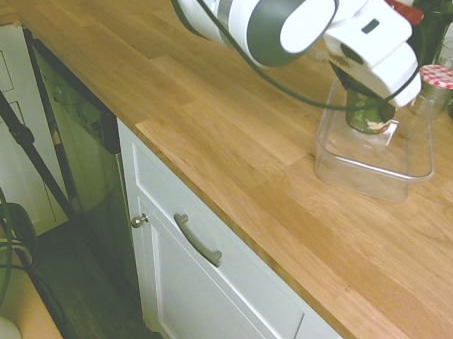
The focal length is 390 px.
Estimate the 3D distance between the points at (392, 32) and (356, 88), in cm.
21.6
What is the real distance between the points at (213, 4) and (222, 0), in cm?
1.6
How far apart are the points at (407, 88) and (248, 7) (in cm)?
21.8
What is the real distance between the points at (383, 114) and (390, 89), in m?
0.126
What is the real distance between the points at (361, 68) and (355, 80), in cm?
12.9
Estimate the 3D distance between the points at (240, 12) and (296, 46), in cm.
6.3
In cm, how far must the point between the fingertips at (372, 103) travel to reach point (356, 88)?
3.6
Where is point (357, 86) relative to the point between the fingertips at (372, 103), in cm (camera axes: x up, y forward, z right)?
2.8, 1.4, -1.9
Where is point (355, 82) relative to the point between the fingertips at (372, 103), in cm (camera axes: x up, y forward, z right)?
3.3, 0.6, -2.5
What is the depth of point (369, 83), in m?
0.500
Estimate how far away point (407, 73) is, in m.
0.439
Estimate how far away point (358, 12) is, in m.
0.424
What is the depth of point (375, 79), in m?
0.474
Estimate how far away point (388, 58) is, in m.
0.431
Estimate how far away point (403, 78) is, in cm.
44.0
